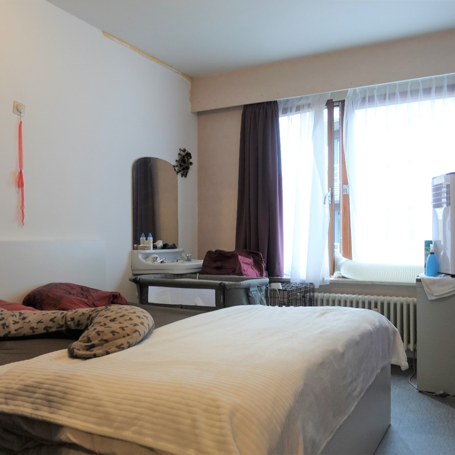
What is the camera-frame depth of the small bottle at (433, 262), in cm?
318.8
